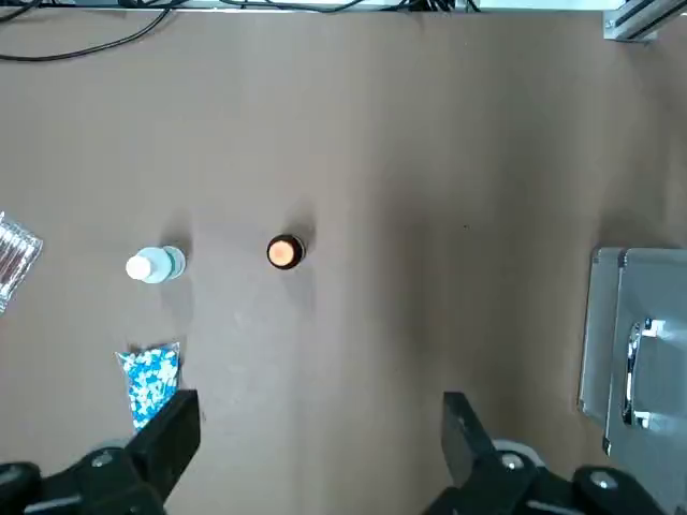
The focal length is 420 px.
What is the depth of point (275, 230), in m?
0.59
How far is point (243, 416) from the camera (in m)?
0.61
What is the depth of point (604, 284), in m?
0.57
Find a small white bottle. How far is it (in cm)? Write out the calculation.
Location: (154, 265)
Edge pixels: (154, 246), (156, 282)
Apparent size = √((156 − 154)² + (282 − 246)²) = 36 px
True size ≈ 4.5 cm
Depth = focal length × true size / apparent size = 420 × 4.5 / 36 = 52.5 cm
